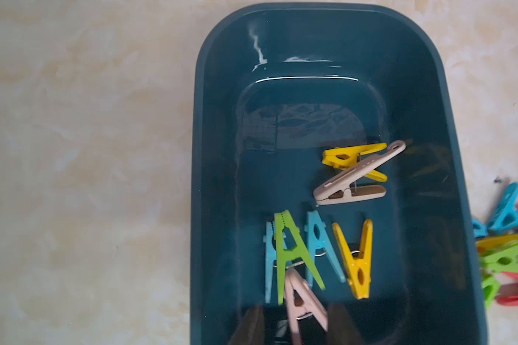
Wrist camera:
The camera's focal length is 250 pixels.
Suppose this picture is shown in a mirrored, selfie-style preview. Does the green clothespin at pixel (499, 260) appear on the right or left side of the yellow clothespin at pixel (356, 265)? left
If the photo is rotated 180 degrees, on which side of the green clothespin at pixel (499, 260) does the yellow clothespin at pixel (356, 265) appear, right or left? right
